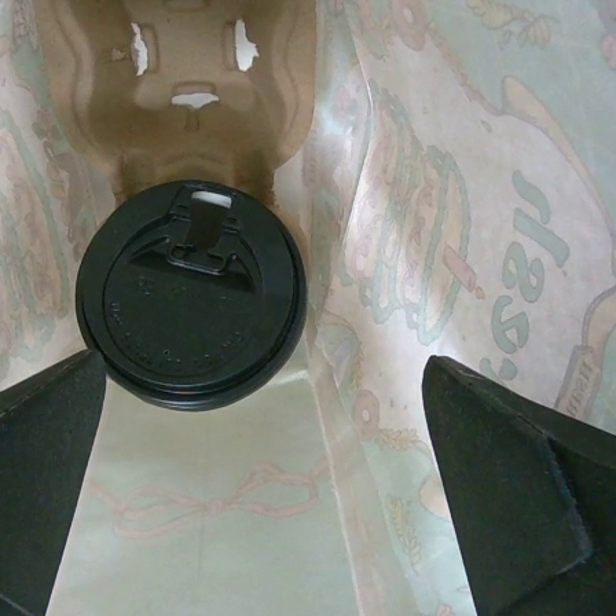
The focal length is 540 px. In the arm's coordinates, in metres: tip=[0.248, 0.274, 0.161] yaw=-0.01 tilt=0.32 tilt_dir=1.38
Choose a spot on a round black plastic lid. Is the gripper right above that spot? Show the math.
Round black plastic lid: at (190, 283)
Going straight down, the gripper lands at: (254, 264)
Error right in the image ≈ -0.024 m
Error up in the image ≈ -0.007 m
Image right, in the arm's axes = (cos(yaw), sin(yaw)) = (cos(-0.01), sin(-0.01)) = (1.000, -0.010)
Image up, in the arm's axes = (-sin(yaw), cos(yaw)) = (0.010, 1.000)
Move = error right × image right + error up × image up = -0.024 × (1.000, -0.010) + (-0.007) × (0.010, 1.000) = (-0.024, -0.007) m
New position = tip + move = (0.248, 0.274) + (-0.024, -0.007) = (0.224, 0.267) m
Distance to move = √((-0.024)² + (-0.007)²) = 0.025 m
Lined up (within 0.02 m)? 0.025 ≥ 0.02, so no
